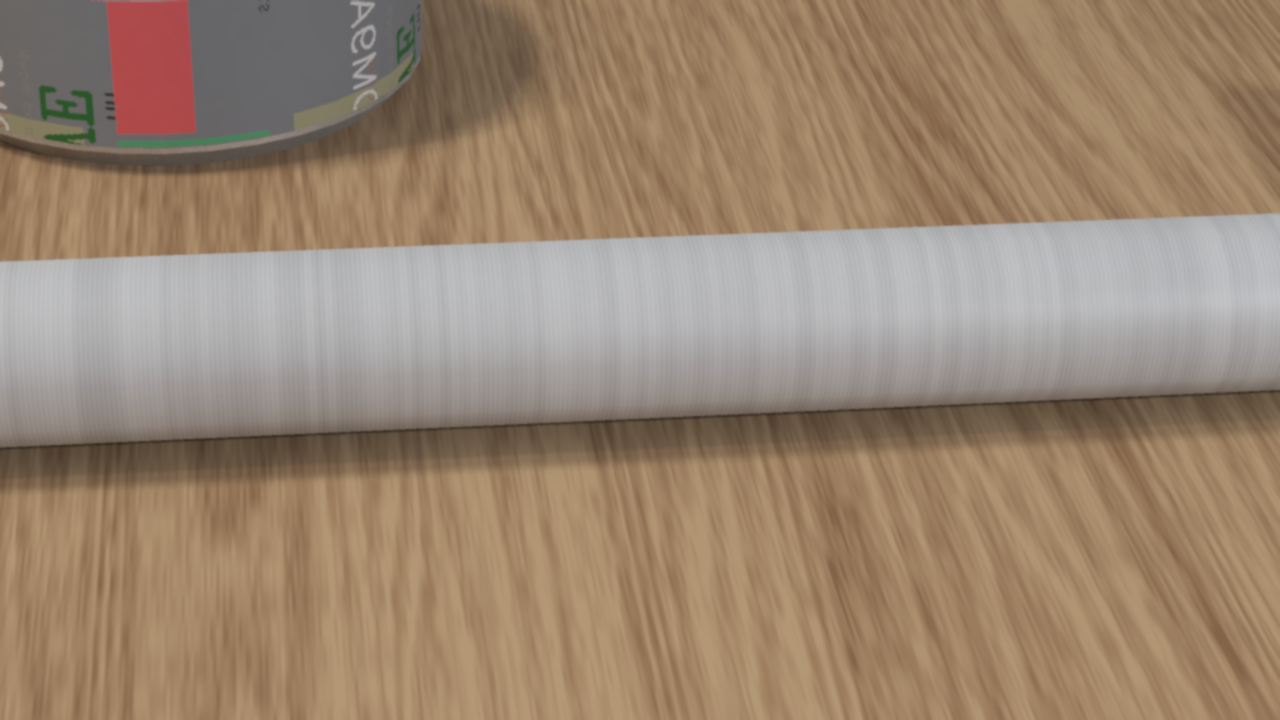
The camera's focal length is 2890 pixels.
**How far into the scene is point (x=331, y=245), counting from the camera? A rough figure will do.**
17 inches

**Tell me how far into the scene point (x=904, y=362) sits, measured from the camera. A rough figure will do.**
15 inches

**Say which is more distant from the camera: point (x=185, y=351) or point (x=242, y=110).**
Point (x=242, y=110)

